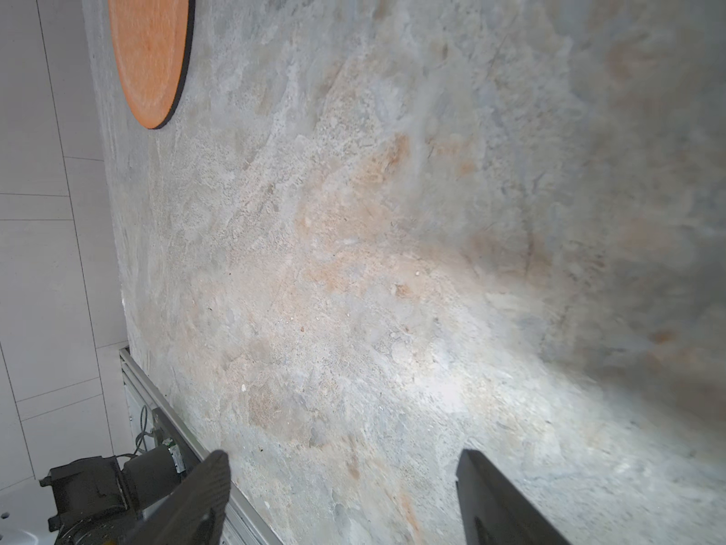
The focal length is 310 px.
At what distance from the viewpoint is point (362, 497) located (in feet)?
0.651

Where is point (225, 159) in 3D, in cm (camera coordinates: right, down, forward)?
(-11.5, -8.7, 25.0)

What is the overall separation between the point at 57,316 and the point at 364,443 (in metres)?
0.677

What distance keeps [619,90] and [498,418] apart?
0.390ft

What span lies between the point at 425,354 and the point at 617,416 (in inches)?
2.90

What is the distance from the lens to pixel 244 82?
220mm

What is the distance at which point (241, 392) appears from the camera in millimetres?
289

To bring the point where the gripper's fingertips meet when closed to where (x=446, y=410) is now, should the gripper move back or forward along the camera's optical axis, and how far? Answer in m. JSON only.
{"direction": "forward", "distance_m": 0.059}

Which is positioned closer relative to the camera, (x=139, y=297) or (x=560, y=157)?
(x=560, y=157)

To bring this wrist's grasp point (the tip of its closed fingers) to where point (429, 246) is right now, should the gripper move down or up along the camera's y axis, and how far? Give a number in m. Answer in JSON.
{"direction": "up", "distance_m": 0.066}

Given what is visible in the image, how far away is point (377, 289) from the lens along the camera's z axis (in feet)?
0.556

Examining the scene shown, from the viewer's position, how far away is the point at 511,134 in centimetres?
12.1

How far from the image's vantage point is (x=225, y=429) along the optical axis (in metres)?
0.326

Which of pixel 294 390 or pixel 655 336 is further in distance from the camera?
pixel 294 390

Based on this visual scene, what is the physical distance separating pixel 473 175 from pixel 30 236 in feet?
2.356

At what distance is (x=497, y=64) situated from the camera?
0.396ft

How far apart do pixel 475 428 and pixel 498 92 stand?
0.436ft

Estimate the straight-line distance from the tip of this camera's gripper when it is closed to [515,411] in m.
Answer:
0.080

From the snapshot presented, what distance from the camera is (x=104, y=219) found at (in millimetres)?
563

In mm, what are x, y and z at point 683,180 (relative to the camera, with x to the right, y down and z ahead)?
(92, -24, 95)

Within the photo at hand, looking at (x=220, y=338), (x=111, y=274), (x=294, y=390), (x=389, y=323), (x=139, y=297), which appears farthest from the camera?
(x=111, y=274)

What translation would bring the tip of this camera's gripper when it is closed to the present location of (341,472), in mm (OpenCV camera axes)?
(-10, 77, 116)

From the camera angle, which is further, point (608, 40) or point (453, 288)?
point (453, 288)

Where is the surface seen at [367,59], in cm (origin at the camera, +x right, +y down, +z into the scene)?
(0.2, -9.7, 15.5)

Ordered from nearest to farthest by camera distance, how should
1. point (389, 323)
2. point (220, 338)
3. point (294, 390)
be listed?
point (389, 323)
point (294, 390)
point (220, 338)

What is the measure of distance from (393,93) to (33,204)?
668 millimetres

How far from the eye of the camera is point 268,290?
23.6cm
